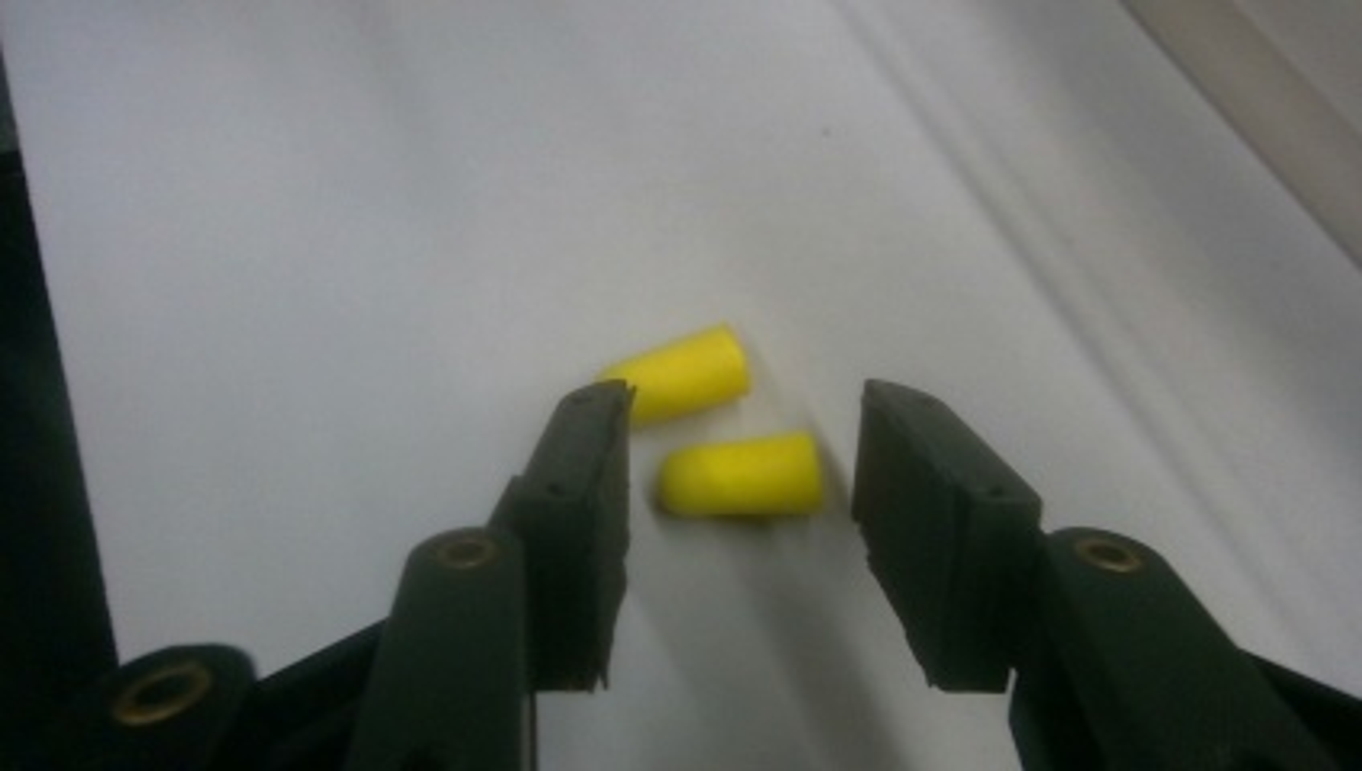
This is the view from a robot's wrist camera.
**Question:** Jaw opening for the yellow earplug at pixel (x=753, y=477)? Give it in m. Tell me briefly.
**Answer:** Side to side, the width of the yellow earplug at pixel (x=753, y=477) is about 0.011 m.

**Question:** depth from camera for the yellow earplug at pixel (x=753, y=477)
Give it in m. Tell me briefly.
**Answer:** The distance from the camera to the yellow earplug at pixel (x=753, y=477) is 0.109 m.

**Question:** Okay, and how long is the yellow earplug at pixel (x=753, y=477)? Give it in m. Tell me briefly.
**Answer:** From one end to the other, the yellow earplug at pixel (x=753, y=477) is roughly 0.025 m.

